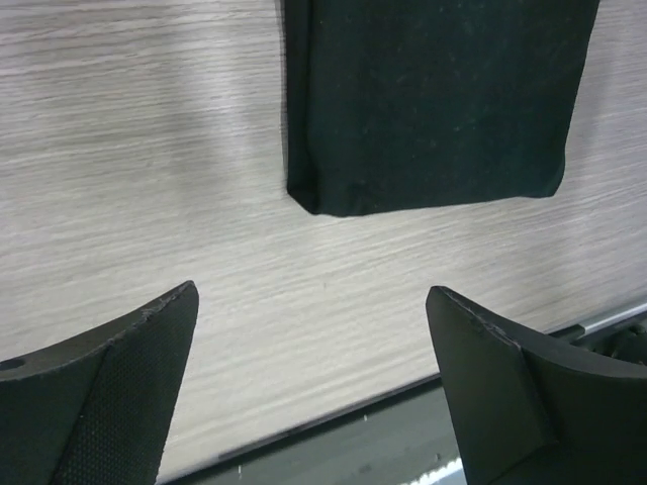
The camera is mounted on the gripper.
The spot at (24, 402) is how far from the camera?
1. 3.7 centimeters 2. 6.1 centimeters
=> 2
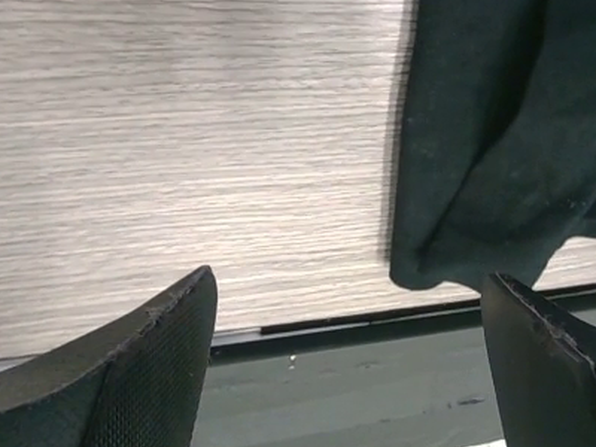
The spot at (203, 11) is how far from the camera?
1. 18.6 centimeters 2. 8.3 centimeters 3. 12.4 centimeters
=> 1
